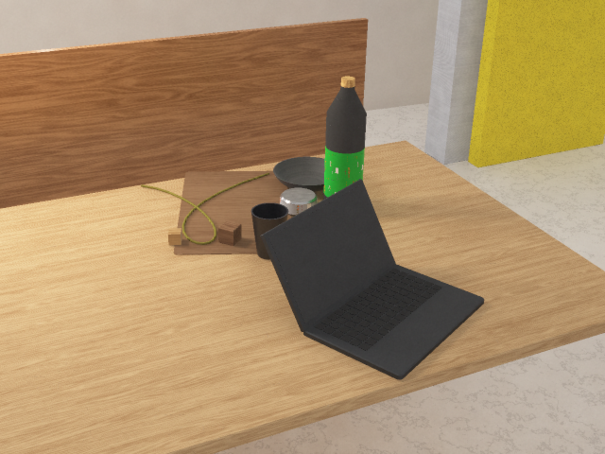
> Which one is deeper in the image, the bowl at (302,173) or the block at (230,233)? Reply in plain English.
The bowl is more distant.
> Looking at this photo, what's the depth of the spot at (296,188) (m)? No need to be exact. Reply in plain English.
The spot at (296,188) sits about 1.9 meters away.
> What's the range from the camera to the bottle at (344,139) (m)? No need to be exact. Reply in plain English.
Its depth is about 1.8 meters.
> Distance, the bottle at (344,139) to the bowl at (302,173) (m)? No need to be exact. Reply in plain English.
~0.3 meters
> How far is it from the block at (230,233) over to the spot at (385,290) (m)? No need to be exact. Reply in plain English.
Roughly 0.4 meters.
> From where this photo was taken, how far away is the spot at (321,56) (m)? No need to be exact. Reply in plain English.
Somewhere near 2.3 meters.
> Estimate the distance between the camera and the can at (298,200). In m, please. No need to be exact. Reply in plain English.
The depth is 1.8 meters.
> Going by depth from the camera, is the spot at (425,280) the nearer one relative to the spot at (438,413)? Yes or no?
yes
